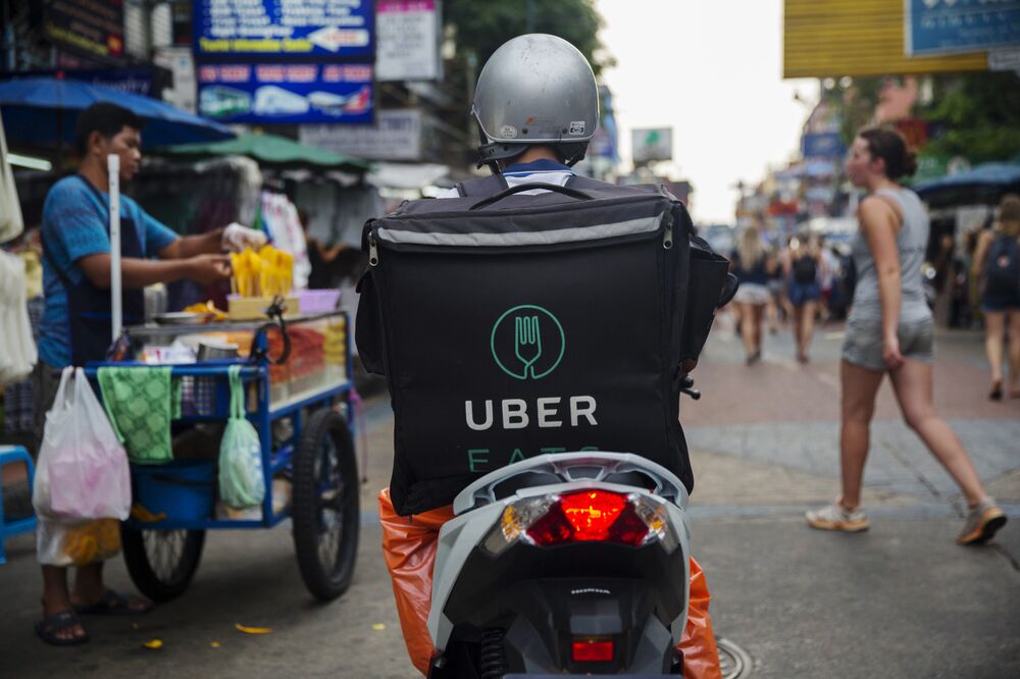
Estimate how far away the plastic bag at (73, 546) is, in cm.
426.2
